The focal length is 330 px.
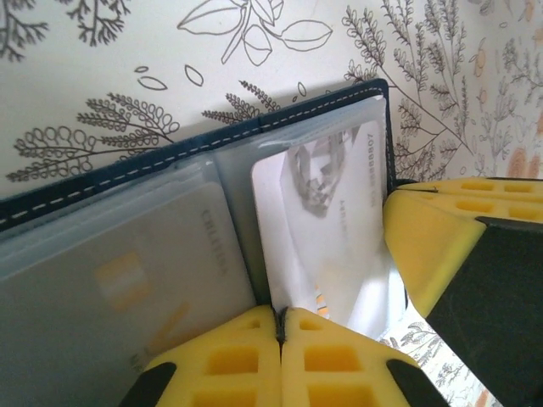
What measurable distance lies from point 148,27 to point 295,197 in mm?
53

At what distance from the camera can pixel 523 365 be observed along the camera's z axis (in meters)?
0.087

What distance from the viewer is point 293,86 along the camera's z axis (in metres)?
0.097

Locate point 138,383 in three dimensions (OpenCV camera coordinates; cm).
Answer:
(-2.3, 3.1, 5.7)

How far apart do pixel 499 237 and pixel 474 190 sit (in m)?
0.031

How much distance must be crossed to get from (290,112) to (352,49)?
0.122 ft

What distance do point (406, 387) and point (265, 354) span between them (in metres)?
0.027

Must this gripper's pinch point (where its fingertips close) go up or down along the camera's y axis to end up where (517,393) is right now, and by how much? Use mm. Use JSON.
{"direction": "down", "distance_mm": 17}

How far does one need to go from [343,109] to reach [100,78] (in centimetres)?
6.7

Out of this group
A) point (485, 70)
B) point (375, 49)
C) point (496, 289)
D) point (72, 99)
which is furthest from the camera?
point (485, 70)

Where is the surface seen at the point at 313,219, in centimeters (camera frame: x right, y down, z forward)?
(1.1, 0.4, 9.6)

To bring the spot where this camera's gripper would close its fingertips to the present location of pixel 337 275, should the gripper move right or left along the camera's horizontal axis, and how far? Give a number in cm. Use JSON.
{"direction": "right", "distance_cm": 1.9}

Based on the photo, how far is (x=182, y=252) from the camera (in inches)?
2.95

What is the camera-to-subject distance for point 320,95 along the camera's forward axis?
0.342ft

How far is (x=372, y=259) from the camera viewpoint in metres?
0.120

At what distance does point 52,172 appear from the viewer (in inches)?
2.52

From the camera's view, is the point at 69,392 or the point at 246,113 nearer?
the point at 69,392

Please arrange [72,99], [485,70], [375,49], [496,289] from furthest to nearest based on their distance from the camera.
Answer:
1. [485,70]
2. [375,49]
3. [496,289]
4. [72,99]

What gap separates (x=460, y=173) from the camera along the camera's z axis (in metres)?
0.177

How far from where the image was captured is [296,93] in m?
0.098

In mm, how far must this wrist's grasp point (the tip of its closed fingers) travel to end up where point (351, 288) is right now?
34

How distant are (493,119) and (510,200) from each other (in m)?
0.120

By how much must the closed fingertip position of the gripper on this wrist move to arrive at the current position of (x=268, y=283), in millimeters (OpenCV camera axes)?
(-3, -13, -4)

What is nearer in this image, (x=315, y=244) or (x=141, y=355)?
(x=141, y=355)

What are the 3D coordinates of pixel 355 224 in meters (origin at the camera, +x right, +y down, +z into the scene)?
(0.027, 0.007, 0.109)

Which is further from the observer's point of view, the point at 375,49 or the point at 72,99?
the point at 375,49

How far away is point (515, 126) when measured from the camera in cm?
21.7
